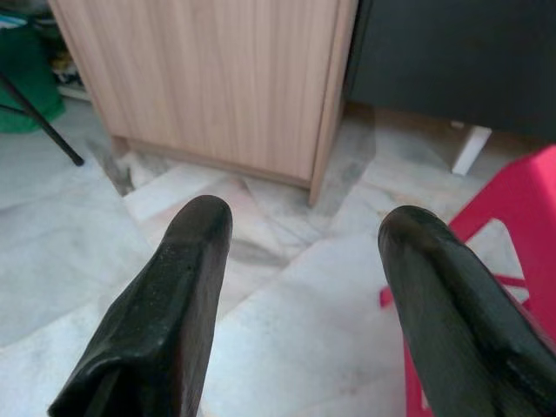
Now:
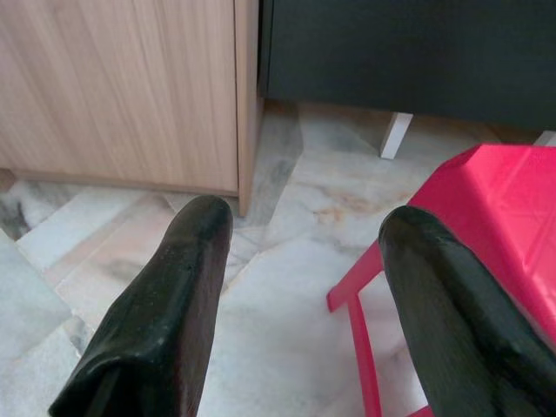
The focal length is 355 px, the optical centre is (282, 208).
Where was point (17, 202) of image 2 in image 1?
[127, 167]
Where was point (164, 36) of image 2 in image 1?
[274, 35]
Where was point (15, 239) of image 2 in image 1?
[122, 195]
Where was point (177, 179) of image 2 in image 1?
[259, 163]
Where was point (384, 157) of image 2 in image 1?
[455, 172]
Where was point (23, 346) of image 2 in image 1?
[118, 279]
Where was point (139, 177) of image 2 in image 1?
[228, 157]
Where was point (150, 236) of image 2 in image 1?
hidden
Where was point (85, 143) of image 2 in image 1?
[191, 121]
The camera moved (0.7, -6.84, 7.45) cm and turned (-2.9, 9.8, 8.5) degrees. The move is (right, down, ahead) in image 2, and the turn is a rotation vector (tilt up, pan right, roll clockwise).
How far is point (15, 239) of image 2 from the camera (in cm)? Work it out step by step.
Match in image 1: (122, 195)
Lens distortion: small
With the camera's turn undone = (122, 195) rotated by (2.9, -9.8, -8.5) degrees = (40, 206)
Parallax in y = 206 - 239 = -33 px
Pixels from centre = 206 - 208 = -2 px
Depth = (focal length × move down - pixels from centre × move ahead) / parallax = (355 × (-6.84) - (-2) × 7.45) / (-33) = (-2428.2 - (-14.9)) / (-33) = -2413.3 / (-33) = 73.1 cm
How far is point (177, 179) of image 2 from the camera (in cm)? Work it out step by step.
Match in image 1: (259, 163)
Lens distortion: small
With the camera's turn undone = (259, 163) rotated by (2.9, -9.8, -8.5) degrees = (188, 152)
Parallax in y = 152 - 179 = -27 px
Pixels from centre = 152 - 208 = -56 px
Depth = (focal length × move down - pixels from centre × move ahead) / parallax = (355 × (-6.84) - (-56) × 7.45) / (-27) = (-2428.2 - (-417.2)) / (-27) = -2011 / (-27) = 74.5 cm
